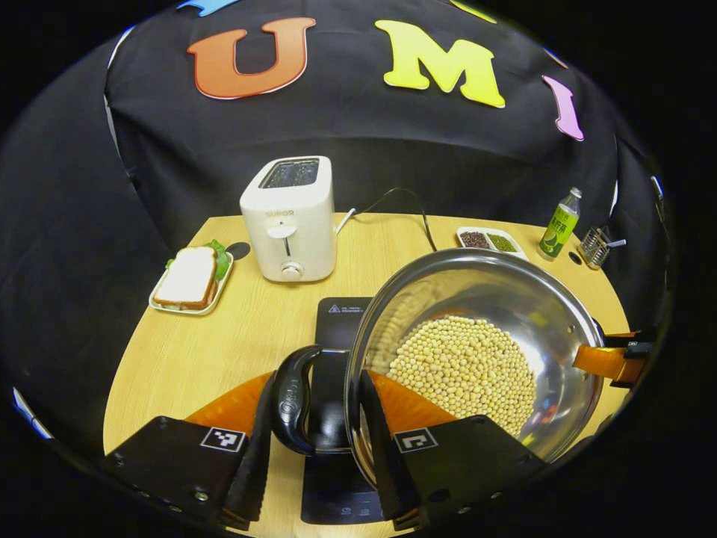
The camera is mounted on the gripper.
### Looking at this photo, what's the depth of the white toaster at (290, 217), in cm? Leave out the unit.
27.1

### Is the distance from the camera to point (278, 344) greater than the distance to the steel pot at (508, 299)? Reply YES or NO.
YES

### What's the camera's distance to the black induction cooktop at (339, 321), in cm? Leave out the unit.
26.2

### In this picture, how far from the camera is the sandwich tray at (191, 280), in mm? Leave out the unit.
295

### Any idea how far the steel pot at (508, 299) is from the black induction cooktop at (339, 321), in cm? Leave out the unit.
18.9

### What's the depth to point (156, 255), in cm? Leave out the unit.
50.9

